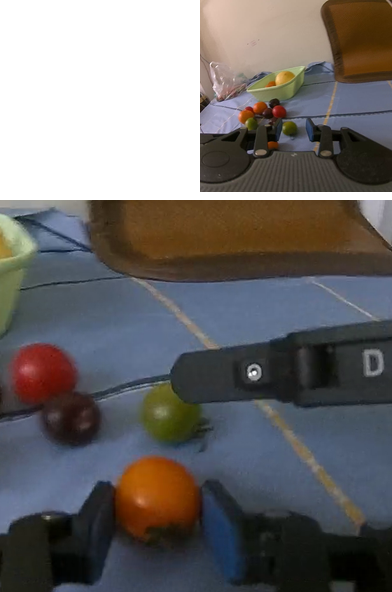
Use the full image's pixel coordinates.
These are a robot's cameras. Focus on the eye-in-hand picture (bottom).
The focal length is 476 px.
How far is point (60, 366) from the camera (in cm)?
20.7
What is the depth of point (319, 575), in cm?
7.4
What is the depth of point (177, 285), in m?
0.369
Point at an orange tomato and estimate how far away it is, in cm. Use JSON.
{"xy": [156, 498], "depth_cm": 13.8}
